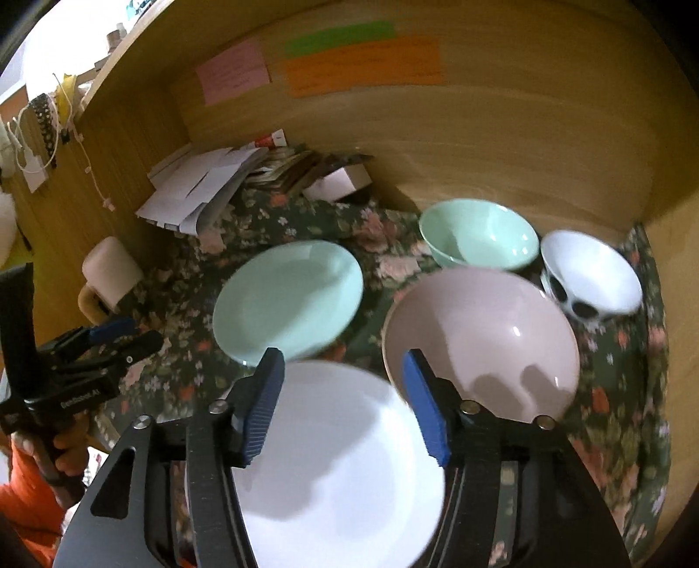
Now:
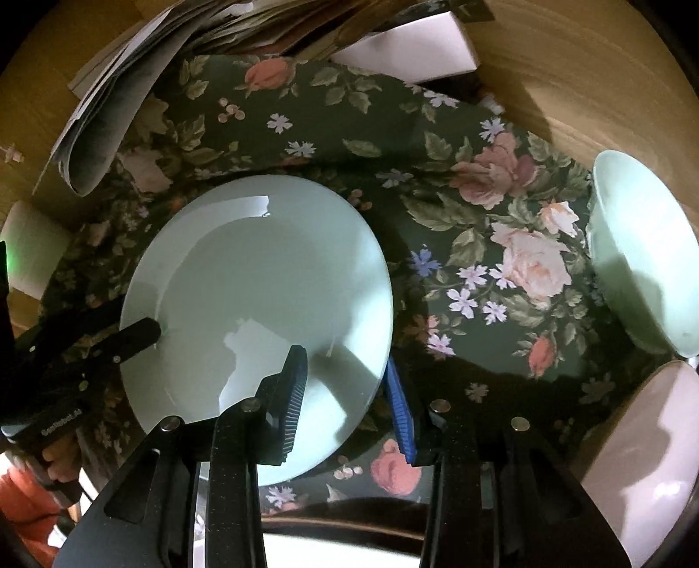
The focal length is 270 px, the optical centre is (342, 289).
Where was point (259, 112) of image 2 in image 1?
[275, 216]
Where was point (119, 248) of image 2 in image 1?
[177, 288]
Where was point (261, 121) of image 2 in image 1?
[275, 220]
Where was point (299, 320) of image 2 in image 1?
[290, 300]
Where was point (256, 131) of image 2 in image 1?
[273, 224]
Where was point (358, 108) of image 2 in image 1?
[311, 213]
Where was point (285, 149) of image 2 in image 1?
[284, 232]
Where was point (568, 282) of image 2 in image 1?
[419, 270]
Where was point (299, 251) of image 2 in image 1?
[290, 275]
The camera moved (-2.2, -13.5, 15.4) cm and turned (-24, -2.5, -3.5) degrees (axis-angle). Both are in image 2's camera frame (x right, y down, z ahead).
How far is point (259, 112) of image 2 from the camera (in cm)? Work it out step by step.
Same point in image 1: (275, 216)
Lens distortion: too large to triangulate
Depth ≈ 10.2 cm
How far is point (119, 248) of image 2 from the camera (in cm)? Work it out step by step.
Same point in image 1: (177, 288)
Lens distortion: too large to triangulate
Depth ≈ 20.2 cm
